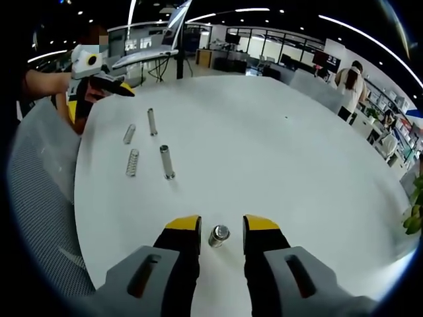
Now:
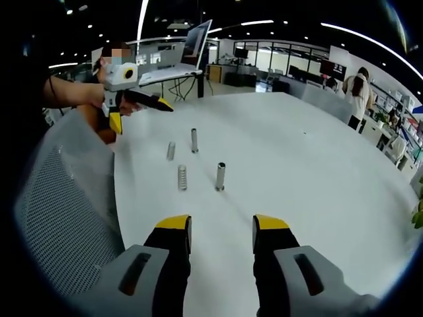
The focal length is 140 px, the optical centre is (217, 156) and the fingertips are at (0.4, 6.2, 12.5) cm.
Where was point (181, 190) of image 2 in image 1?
[129, 177]
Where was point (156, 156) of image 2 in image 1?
[114, 140]
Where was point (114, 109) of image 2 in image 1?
[74, 97]
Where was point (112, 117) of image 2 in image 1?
[69, 106]
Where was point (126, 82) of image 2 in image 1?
[89, 68]
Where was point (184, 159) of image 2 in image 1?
[140, 143]
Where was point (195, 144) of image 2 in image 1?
[154, 126]
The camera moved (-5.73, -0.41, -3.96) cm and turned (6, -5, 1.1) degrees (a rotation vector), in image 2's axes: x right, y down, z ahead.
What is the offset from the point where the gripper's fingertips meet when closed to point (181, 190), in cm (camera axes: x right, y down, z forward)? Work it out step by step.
In image 1: (129, 177)
Lens distortion: too large to triangulate
Depth by eye ≈ 23.8 cm
Right of the camera ≈ -6.4 cm
Down from the camera ≈ 6.1 cm
Offset = (right, down, depth) - fingertips = (-6.4, 6.1, 23.8) - (0.4, 6.2, 12.5) = (-6.8, -0.1, 11.3) cm
Between the fingers? no
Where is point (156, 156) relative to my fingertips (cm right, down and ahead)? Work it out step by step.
In image 1: (114, 140)
Lens distortion: too large to triangulate
Depth by eye ≈ 30.7 cm
Right of the camera ≈ -14.2 cm
Down from the camera ≈ 0.0 cm
Offset = (right, down, depth) - fingertips = (-14.2, 0.0, 30.7) - (0.4, 6.2, 12.5) = (-14.6, -6.2, 18.2) cm
Between the fingers? no
